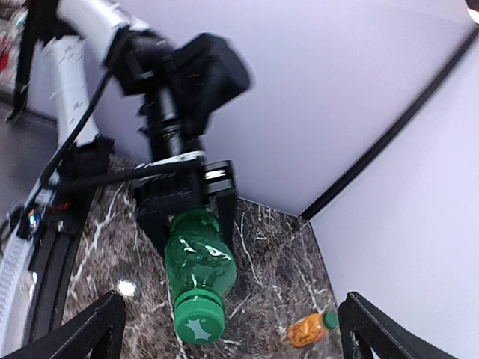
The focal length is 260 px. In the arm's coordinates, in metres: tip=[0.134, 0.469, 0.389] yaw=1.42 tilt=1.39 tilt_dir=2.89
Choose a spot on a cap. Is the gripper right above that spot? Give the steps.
Cap: at (198, 310)
Going straight down, the gripper lands at: (187, 343)
Error right in the picture: about -0.001 m
Error up in the picture: about 0.017 m
Picture right, in the arm's axes = (cos(yaw), sin(yaw)) = (cos(1.42), sin(1.42)) = (0.150, 0.989)
Picture up, in the arm's axes = (-sin(yaw), cos(yaw)) = (-0.989, 0.150)
Move = error right * picture right + error up * picture up = -0.001 * (0.150, 0.989) + 0.017 * (-0.989, 0.150) = (-0.017, 0.002) m
New position = tip + move = (0.134, 0.469) + (-0.017, 0.002) = (0.117, 0.471) m
Length of the move = sqrt((-0.017)^2 + 0.002^2) = 0.017 m
Lined up (within 0.02 m)? 0.017 < 0.02, so yes
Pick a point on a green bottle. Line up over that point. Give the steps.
Green bottle: at (198, 258)
Going straight down, the gripper lands at: (187, 343)
Error right in the picture: about 0.001 m
Error up in the picture: about 0.064 m
Picture right, in the arm's axes = (cos(yaw), sin(yaw)) = (cos(1.42), sin(1.42)) = (0.150, 0.989)
Picture up, in the arm's axes = (-sin(yaw), cos(yaw)) = (-0.989, 0.150)
Move = error right * picture right + error up * picture up = 0.001 * (0.150, 0.989) + 0.064 * (-0.989, 0.150) = (-0.063, 0.011) m
New position = tip + move = (0.134, 0.469) + (-0.063, 0.011) = (0.071, 0.480) m
Length of the move = sqrt((-0.063)^2 + 0.011^2) = 0.064 m
Lined up before moving (within 0.02 m)? 0.064 >= 0.02, so no
